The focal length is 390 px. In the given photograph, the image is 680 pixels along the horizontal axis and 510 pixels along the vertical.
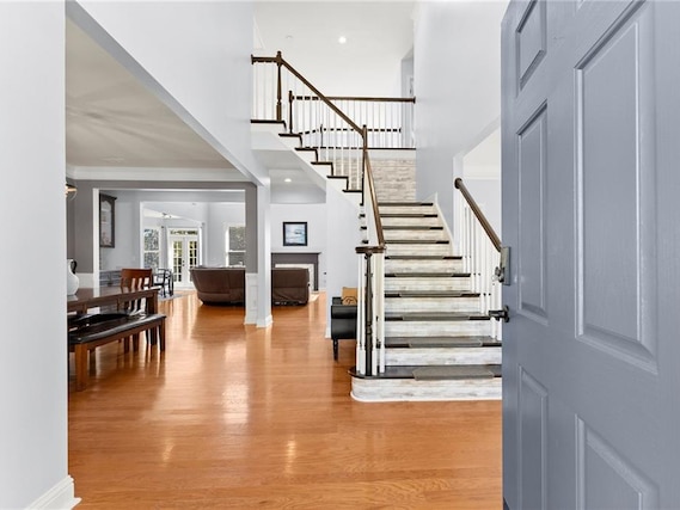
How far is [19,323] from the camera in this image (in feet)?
4.75

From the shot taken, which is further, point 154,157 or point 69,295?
point 154,157

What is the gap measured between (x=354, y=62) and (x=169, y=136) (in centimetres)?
531

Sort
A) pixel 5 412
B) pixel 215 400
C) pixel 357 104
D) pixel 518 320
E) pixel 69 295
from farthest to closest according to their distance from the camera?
pixel 357 104 → pixel 69 295 → pixel 215 400 → pixel 5 412 → pixel 518 320

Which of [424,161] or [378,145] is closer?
[424,161]

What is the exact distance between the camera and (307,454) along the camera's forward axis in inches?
83.9

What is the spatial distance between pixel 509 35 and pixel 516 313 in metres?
0.88

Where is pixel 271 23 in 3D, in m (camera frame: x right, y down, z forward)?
(-1.23, -4.21, 7.22)

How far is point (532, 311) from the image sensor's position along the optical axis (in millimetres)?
1061

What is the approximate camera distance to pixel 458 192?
4435 mm

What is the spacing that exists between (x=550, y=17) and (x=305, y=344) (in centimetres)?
426

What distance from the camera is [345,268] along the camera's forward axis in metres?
5.40

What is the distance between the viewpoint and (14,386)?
142cm

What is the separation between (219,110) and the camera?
3845mm

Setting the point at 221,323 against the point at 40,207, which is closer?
the point at 40,207

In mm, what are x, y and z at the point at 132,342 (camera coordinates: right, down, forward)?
(-2494, 1049, 4839)

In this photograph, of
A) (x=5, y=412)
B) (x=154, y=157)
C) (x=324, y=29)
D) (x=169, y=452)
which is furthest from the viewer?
(x=324, y=29)

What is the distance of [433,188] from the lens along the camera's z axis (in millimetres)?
5511

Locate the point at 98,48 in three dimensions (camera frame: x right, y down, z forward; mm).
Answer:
(-1648, -1415, 2764)

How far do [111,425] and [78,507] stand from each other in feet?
2.92

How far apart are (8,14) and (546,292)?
194 centimetres

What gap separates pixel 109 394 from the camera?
10.3 feet

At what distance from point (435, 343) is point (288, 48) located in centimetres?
708
